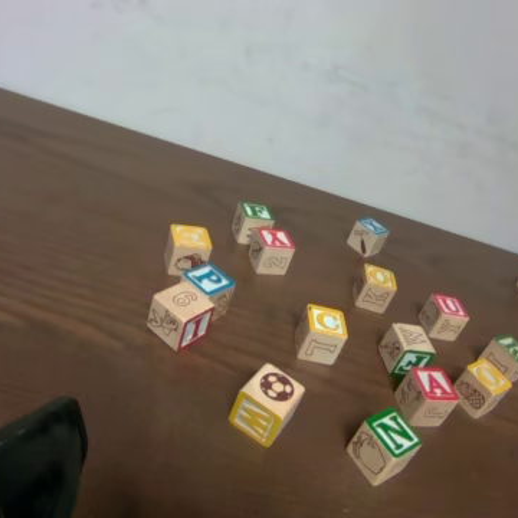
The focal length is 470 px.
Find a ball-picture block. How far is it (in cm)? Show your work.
Location: (265, 403)
Edges: (245, 432), (286, 374)
Size in the image = √((286 - 245)² + (432 - 374)²) = 71 px
Actual size ≈ 4.1 cm
Depth = focal length × actual size / size in the image = 470 × 4.1 / 71 = 27.1 cm
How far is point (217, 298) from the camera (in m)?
0.34
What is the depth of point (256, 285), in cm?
40.6
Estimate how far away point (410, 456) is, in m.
0.28
